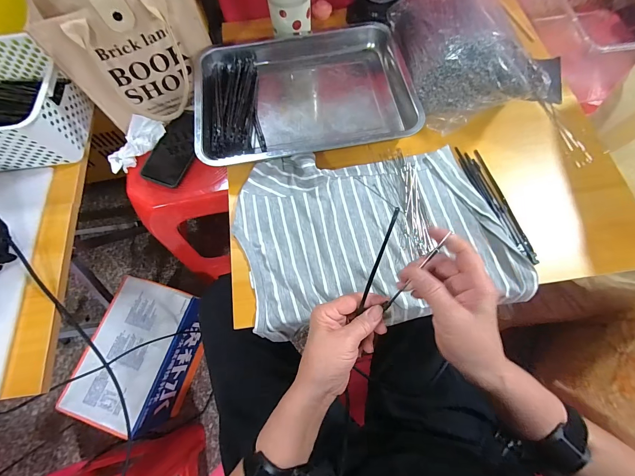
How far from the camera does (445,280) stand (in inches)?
12.05

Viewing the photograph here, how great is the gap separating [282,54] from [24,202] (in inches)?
20.69

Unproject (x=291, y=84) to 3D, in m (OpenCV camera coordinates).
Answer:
(-0.046, -0.277, 0.523)

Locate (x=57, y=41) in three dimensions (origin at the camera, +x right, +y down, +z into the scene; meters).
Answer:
(-0.366, -0.278, 0.408)

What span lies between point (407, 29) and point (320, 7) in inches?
7.71

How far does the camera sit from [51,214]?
19.62 inches

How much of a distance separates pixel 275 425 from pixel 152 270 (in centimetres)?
85.7

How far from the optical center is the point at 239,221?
0.42 m

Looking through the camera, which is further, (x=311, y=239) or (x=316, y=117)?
(x=316, y=117)

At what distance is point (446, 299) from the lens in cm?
27.7

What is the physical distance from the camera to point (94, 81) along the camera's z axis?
0.47 m

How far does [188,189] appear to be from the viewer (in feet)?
1.82

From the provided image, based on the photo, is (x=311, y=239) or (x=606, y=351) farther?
(x=606, y=351)

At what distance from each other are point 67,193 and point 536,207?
2.560 ft

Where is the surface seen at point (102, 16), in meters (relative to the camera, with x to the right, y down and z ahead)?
(-0.299, -0.308, 0.403)

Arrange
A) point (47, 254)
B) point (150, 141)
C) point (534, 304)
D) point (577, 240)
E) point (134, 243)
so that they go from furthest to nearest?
point (134, 243), point (534, 304), point (150, 141), point (47, 254), point (577, 240)

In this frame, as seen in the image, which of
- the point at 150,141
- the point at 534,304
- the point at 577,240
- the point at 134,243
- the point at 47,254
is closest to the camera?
the point at 577,240

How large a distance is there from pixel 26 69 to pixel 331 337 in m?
0.72

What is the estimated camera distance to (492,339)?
26.6cm

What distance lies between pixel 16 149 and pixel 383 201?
59.7cm

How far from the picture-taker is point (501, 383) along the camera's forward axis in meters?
0.26

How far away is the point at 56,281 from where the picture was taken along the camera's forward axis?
45.6cm

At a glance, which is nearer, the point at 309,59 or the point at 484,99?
the point at 484,99
